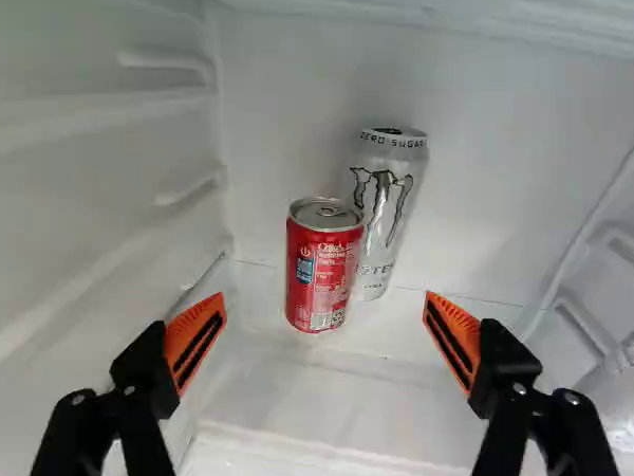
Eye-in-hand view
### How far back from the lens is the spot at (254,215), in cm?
Roughly 28.0 centimetres

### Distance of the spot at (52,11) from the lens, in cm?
Roughly 10.2 centimetres

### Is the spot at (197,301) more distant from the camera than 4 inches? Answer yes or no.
Yes

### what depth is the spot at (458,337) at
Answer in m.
Roughly 0.130 metres

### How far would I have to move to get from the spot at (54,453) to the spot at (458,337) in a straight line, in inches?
Roughly 6.8 inches

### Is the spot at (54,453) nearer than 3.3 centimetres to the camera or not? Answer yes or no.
No

